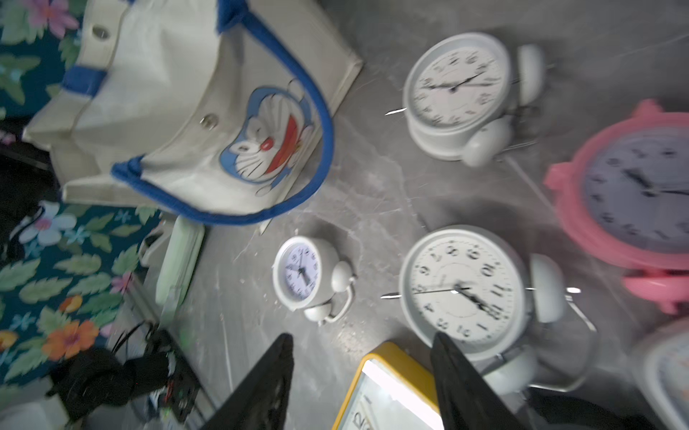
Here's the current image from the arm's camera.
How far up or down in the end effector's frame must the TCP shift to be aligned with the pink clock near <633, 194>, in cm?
2.0 cm up
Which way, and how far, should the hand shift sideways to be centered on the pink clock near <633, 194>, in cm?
20.0 cm right
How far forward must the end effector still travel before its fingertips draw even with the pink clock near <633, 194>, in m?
~0.098 m
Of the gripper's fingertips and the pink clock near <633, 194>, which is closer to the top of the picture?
the pink clock near <633, 194>
